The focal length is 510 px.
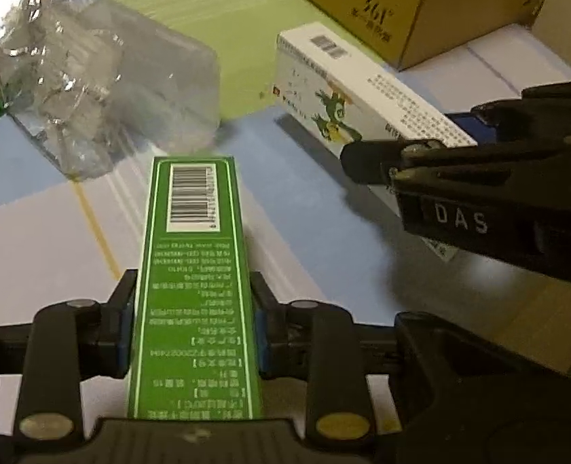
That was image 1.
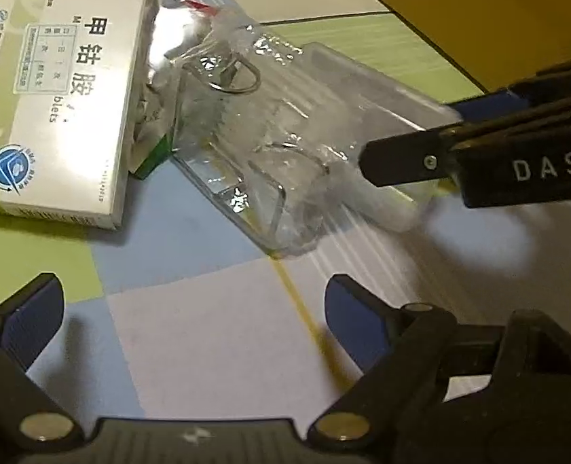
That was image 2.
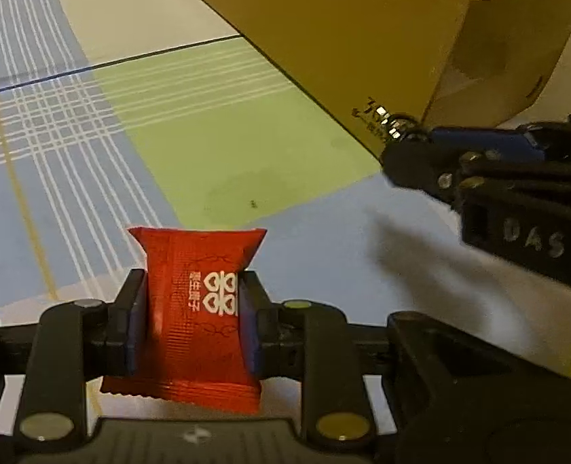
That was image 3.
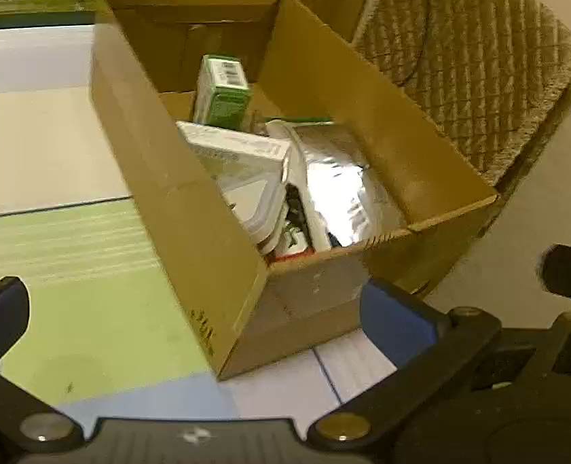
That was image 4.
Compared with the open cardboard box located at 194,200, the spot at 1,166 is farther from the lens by 9.6 cm.
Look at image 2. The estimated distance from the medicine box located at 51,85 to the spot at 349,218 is 14.5 cm.
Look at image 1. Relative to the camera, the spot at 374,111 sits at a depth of 20.5 cm.
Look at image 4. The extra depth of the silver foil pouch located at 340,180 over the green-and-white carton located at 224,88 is 6.4 cm.
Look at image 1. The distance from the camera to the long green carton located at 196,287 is 13.0 cm.
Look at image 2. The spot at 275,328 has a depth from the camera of 19.3 cm.
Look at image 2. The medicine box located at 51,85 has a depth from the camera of 18.3 cm.
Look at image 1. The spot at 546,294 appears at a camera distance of 24.2 cm.
